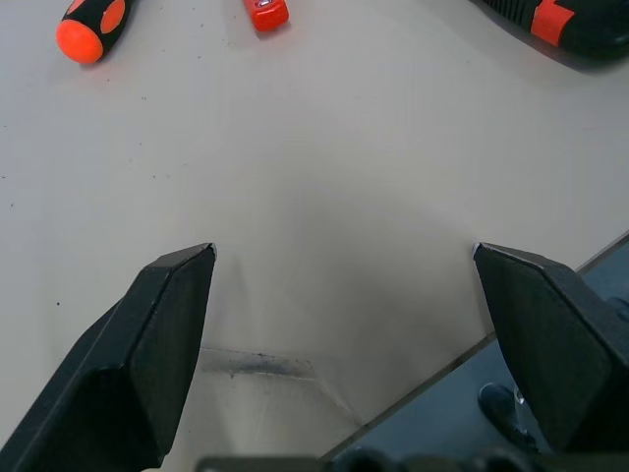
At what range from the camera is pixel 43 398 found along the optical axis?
0.186ft

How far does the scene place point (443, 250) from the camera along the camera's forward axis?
109 mm

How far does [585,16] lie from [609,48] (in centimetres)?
1.3

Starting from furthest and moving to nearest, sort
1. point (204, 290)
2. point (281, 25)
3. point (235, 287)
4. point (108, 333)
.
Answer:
point (281, 25) > point (235, 287) > point (204, 290) > point (108, 333)

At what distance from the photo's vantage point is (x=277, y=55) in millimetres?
166

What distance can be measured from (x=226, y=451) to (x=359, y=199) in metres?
0.080

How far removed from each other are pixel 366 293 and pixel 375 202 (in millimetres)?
29

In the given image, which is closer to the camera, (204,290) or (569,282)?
(569,282)

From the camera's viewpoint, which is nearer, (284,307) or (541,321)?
(541,321)

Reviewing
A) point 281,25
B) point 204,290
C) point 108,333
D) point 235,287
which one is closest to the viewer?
point 108,333

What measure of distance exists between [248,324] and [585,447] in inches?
3.19

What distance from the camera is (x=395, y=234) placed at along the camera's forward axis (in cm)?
11.4

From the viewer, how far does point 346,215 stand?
120mm

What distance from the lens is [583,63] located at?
0.130 metres

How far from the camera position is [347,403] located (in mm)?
99

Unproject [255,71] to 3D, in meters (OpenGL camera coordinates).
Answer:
(-0.025, 0.071, -0.164)

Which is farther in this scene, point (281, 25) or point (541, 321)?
point (281, 25)

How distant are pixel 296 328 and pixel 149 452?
0.164 ft

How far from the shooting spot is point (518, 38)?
0.141 metres

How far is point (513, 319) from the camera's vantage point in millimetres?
83

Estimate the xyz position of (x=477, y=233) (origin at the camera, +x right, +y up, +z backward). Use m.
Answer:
(0.046, 0.001, -0.109)

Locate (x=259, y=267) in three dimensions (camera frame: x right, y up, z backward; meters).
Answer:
(-0.017, -0.009, -0.119)

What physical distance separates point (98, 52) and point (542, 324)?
21.4cm
